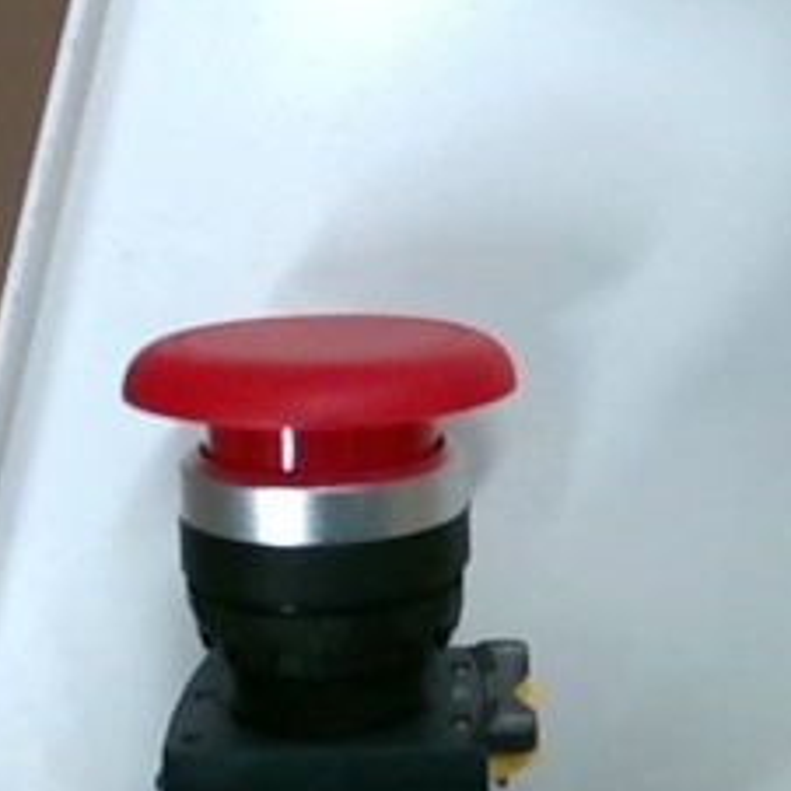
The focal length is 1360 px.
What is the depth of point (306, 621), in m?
0.14
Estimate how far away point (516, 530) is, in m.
0.24
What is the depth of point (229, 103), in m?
0.23
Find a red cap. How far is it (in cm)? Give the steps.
Position in the image: (306, 400)
Edges: (127, 400), (491, 400)
Apparent size = 491 - 127 = 364 px
Actual size ≈ 3.8 cm
Depth = focal length * actual size / apparent size = 1360 * 3.8 / 364 = 14.2 cm
